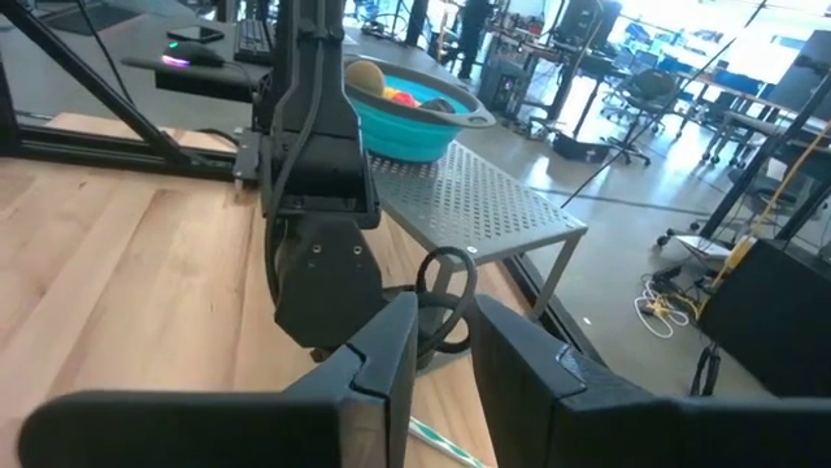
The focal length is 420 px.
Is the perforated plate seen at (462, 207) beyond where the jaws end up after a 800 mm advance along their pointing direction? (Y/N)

N

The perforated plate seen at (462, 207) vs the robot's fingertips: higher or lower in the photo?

In the photo, the perforated plate seen at (462, 207) appears higher than the robot's fingertips.

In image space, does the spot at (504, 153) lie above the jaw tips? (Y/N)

Y.

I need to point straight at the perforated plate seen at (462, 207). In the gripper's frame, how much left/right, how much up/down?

It's 4.4 cm right and 7.7 cm down in the gripper's frame.

